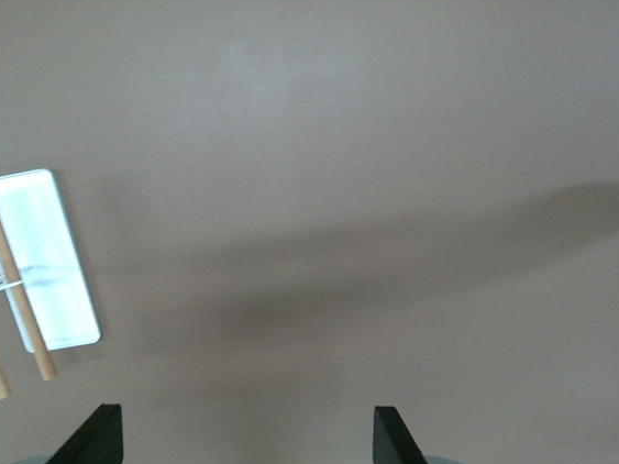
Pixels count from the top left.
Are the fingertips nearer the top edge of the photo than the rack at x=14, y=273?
No.
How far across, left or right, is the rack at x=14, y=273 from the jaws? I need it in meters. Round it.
Approximately 0.27 meters to the left.
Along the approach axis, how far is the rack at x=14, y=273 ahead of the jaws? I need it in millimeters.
295 millimeters or so.
